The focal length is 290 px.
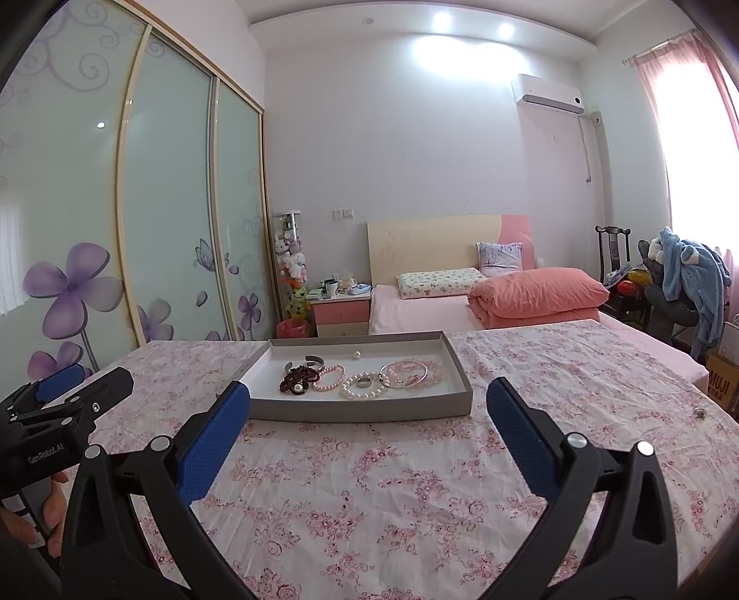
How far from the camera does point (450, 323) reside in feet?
4.76

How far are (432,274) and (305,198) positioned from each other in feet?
4.13

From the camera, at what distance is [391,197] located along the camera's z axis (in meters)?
2.31

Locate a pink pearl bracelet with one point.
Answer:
(330, 379)

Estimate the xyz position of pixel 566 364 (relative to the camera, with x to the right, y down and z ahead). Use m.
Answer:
(0.312, 0.102, 0.365)

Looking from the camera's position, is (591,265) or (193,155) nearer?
(193,155)

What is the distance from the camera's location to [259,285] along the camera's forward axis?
7.172 feet

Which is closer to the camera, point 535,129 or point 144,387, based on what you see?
point 144,387

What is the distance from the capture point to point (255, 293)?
81.97 inches

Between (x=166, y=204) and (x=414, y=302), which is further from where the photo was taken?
(x=414, y=302)

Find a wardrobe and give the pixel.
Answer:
(162, 208)

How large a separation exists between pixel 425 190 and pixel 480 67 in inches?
59.24

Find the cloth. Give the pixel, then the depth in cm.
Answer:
[393,485], 21.6 cm

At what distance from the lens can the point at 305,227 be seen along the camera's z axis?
2.39m

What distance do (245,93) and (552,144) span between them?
284.7 cm

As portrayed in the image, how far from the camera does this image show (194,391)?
1.282ft

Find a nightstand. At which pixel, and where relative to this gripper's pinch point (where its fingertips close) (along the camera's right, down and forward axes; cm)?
(342,314), offset (-20.4, 7.6, 203.9)

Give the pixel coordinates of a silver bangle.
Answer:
[407,363]

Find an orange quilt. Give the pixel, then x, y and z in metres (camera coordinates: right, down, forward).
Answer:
(536, 291), at (0.783, -0.039, 1.173)

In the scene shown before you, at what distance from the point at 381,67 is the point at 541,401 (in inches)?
112.41

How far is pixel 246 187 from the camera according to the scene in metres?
1.97

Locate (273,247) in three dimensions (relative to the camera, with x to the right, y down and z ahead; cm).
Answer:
(-83.9, -46.2, 238.4)

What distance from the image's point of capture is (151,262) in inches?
40.06
